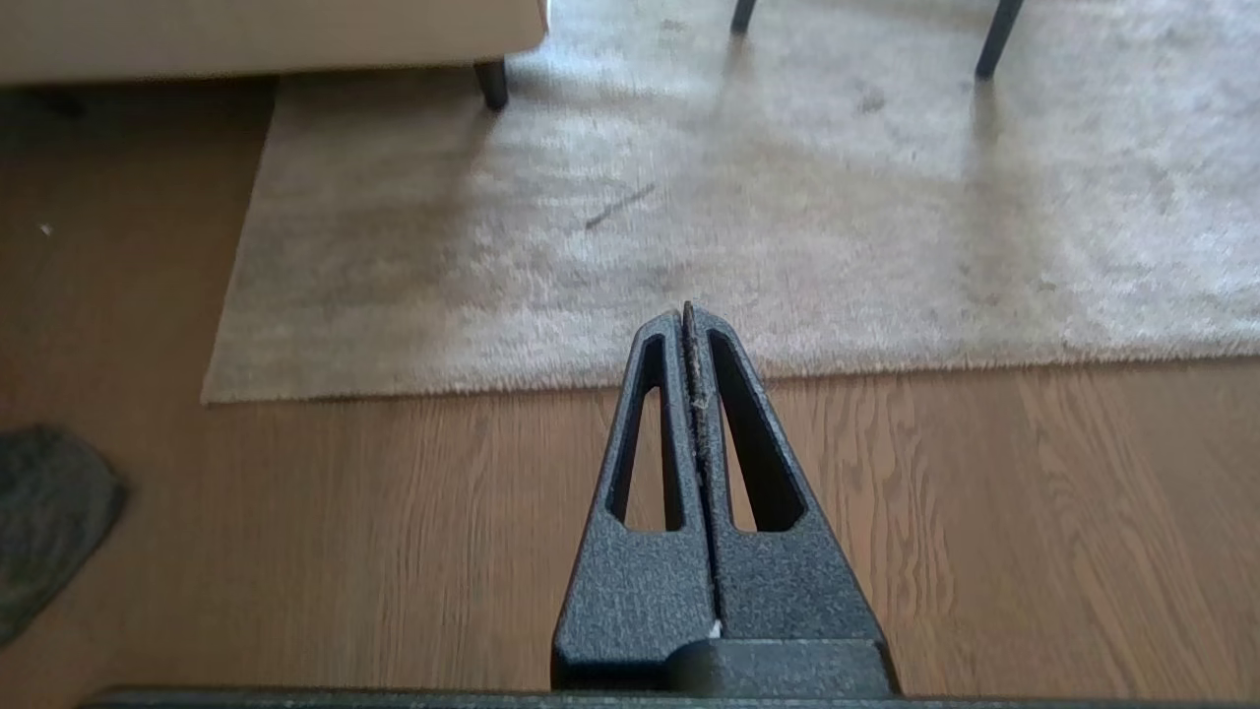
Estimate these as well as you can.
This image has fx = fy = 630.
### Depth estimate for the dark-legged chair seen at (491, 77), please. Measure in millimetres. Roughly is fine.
893 mm

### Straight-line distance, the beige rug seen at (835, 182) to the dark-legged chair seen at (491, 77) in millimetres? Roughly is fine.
505 mm

